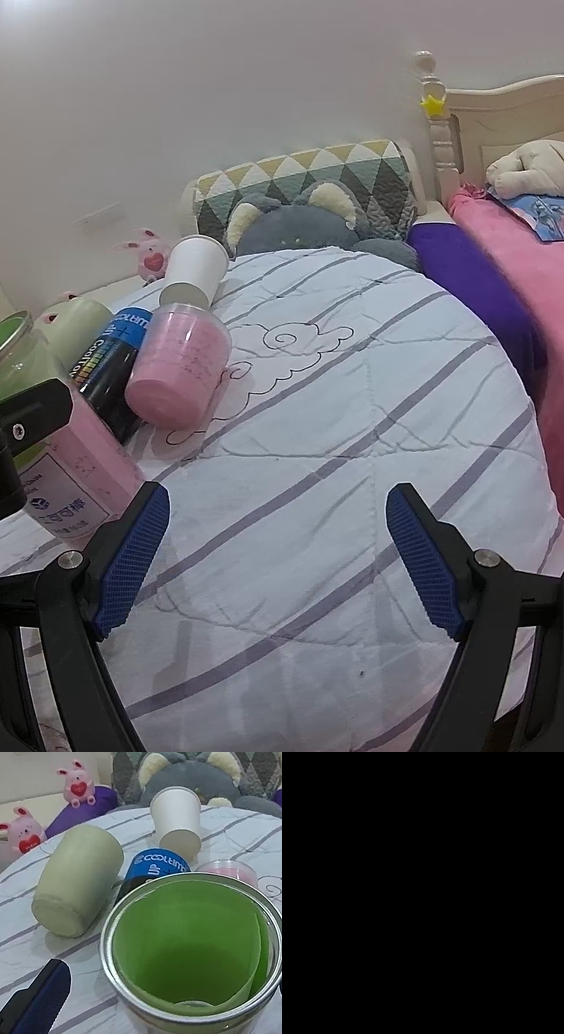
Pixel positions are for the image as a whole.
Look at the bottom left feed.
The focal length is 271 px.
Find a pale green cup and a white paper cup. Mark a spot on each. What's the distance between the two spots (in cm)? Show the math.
Pale green cup: at (76, 882), depth ≈ 23.7 cm
White paper cup: at (177, 823), depth ≈ 31.4 cm
Gap in the image plane ≈ 11.7 cm
Depth gap = 31.4 − 23.7 = 7.7 cm
Straight-line distance = √(gap in the image plane² + depth gap²) = √(11.7² + 7.7²) = 14.0 cm
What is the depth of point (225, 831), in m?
0.39
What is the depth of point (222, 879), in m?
0.11
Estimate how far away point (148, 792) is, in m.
0.89
